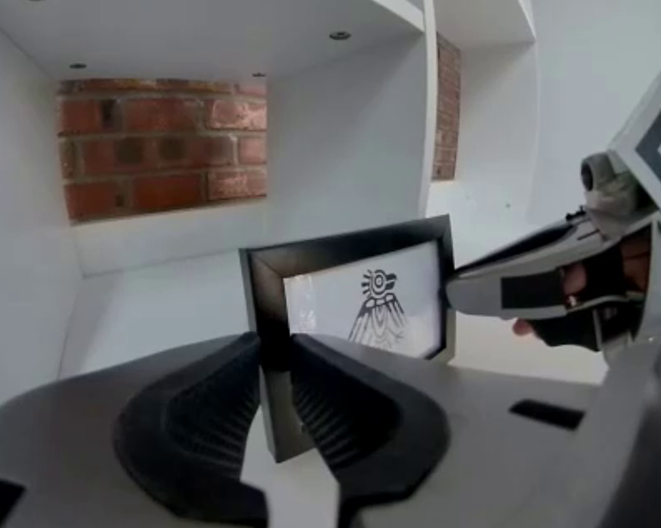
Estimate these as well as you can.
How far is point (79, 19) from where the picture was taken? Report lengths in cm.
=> roughly 5.0 cm
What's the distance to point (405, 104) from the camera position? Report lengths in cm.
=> roughly 15.6 cm
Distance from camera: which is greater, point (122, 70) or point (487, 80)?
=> point (487, 80)
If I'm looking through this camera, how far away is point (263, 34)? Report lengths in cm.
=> roughly 12.4 cm
